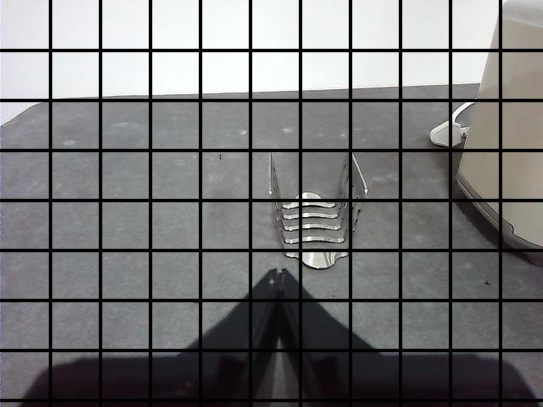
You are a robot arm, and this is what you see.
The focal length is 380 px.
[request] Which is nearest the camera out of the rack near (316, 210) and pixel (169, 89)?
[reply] rack near (316, 210)
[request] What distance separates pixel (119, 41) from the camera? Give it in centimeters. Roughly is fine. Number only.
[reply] 66
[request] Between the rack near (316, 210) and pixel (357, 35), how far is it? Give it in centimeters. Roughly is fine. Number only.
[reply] 44
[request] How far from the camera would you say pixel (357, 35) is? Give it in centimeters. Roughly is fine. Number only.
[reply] 68
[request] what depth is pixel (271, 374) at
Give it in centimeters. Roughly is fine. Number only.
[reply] 11
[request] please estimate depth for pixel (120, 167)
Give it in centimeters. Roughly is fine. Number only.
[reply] 46
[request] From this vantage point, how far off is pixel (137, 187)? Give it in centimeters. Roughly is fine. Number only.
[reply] 42
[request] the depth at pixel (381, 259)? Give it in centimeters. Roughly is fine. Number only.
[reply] 32
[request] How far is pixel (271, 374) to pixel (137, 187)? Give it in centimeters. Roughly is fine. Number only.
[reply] 35
